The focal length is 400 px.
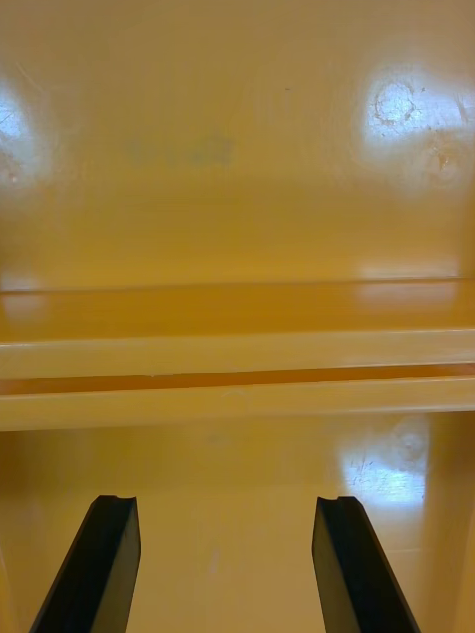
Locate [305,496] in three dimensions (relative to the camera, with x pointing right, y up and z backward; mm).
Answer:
(42, -111, -244)

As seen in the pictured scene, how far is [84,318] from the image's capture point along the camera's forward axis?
6.44 inches

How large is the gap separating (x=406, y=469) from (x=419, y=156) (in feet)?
0.588

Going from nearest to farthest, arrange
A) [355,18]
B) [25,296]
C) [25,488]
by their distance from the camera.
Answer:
1. [355,18]
2. [25,296]
3. [25,488]

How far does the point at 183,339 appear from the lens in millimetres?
143

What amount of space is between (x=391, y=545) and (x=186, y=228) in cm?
24.1

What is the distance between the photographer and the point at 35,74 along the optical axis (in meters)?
0.172

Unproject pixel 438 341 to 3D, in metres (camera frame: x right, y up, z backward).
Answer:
(0.076, -0.009, -0.151)

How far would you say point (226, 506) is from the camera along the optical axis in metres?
0.243

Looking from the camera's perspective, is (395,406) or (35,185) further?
(35,185)

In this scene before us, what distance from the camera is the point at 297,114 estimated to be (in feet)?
0.598

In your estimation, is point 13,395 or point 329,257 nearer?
point 13,395

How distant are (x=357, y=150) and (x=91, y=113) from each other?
0.125m

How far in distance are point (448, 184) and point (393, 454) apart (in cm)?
15.5

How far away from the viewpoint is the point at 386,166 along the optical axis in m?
0.191

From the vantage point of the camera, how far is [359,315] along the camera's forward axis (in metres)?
0.163

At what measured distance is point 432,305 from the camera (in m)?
0.174

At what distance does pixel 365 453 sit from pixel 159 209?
0.182 metres

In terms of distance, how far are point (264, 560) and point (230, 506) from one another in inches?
1.95

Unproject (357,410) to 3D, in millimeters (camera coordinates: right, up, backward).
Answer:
(47, -37, -155)

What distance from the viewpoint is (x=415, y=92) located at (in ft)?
0.597

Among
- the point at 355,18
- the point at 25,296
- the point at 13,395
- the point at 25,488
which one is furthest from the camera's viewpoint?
the point at 25,488

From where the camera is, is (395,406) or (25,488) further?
(25,488)
